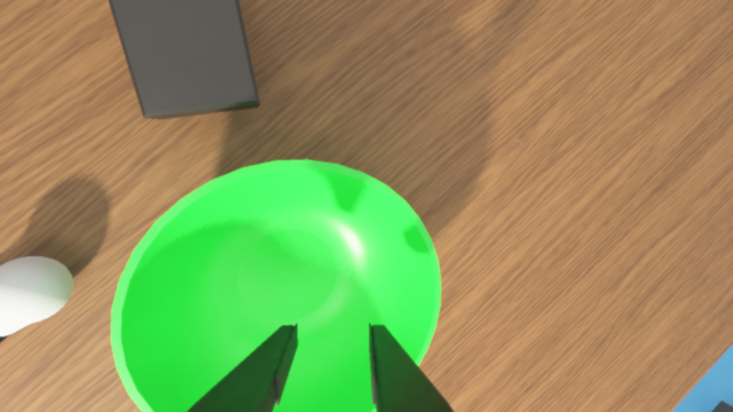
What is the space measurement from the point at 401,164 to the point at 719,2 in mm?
282

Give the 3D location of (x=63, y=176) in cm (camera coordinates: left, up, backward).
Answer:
(13.2, 1.3, -14.8)

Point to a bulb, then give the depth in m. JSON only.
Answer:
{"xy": [31, 292], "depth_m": 0.132}

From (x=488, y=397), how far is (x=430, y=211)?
16.4 cm

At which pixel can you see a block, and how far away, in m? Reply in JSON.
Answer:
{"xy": [186, 56], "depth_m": 0.128}

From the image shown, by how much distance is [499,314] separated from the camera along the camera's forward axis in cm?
24.9

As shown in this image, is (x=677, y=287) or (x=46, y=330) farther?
(x=677, y=287)

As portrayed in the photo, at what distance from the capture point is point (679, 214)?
0.292 metres

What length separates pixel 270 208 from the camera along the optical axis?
0.171 m

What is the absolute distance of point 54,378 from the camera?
0.163 meters

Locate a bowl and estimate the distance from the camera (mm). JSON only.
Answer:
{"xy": [273, 276], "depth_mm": 184}

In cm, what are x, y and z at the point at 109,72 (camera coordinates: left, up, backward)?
(11.1, 5.7, -14.6)

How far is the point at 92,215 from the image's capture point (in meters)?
0.155

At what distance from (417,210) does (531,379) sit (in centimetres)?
18.5

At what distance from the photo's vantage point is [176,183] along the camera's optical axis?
0.534 ft

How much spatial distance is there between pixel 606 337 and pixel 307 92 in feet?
1.045

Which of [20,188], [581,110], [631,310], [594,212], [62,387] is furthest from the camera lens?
[631,310]

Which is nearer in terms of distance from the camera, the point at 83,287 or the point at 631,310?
the point at 83,287

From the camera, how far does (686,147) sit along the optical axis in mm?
276

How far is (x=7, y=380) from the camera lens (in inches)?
6.20
